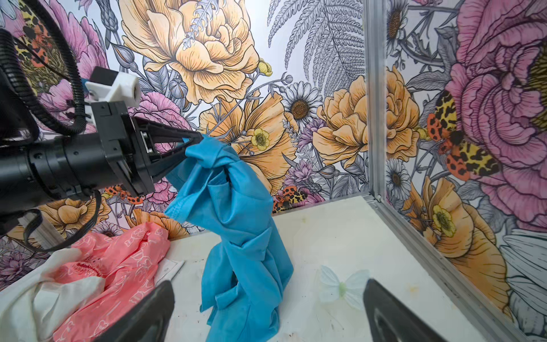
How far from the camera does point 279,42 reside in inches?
19.83

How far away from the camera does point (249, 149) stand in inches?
24.24

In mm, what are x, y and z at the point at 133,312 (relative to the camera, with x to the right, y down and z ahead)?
(-49, 45, 70)

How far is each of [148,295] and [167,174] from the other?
182 mm

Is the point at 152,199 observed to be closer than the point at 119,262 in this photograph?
No

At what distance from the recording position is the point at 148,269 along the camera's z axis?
1.775 ft

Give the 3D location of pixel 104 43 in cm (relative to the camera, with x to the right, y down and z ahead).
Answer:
(-42.8, -33.9, 50.4)

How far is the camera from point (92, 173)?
0.615ft

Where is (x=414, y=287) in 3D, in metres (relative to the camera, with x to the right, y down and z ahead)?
(0.276, 0.186, 0.358)

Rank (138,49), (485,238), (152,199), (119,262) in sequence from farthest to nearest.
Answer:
(152,199) → (119,262) → (138,49) → (485,238)

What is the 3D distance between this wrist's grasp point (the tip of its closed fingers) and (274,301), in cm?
26.6

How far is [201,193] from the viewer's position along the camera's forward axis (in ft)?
0.699

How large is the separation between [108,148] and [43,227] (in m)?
0.885

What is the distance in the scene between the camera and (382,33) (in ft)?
1.535

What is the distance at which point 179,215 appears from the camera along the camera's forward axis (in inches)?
7.78

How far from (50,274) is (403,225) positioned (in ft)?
3.099

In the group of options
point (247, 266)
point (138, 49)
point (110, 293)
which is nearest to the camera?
point (247, 266)

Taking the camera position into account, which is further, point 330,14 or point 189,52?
point 189,52

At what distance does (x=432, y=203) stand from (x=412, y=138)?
14.8 cm

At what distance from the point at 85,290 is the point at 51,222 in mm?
465

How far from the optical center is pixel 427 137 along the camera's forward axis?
16.11 inches

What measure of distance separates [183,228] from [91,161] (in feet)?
1.969

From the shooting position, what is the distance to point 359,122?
58.8 cm

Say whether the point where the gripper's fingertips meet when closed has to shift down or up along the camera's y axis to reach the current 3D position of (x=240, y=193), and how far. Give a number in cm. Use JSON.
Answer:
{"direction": "up", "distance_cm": 3.6}

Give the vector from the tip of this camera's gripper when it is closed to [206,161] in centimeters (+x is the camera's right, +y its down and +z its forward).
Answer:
(-7.0, -7.1, 12.7)

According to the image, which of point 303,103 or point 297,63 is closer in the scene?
point 297,63

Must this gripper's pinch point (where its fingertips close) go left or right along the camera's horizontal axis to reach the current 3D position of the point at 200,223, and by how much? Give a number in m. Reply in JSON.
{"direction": "left", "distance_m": 0.075}
